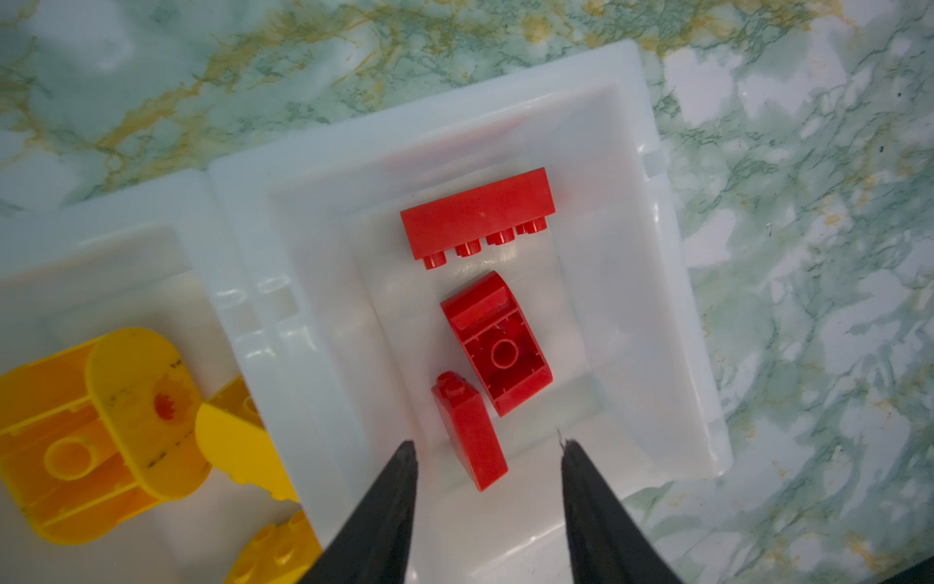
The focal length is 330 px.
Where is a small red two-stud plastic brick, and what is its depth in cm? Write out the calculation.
Position in the image: (458, 400)
Opposite edges: (449, 436), (490, 421)
Span in the image = sqrt((490 - 449)**2 + (436 - 421)**2) = 44 px
Physical span ~ 2.0 cm
Distance = focal length * physical span / span in the image = 330 * 2.0 / 44 = 15.0 cm
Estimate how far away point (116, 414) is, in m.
0.105
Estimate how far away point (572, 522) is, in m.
0.082
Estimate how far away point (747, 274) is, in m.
0.209
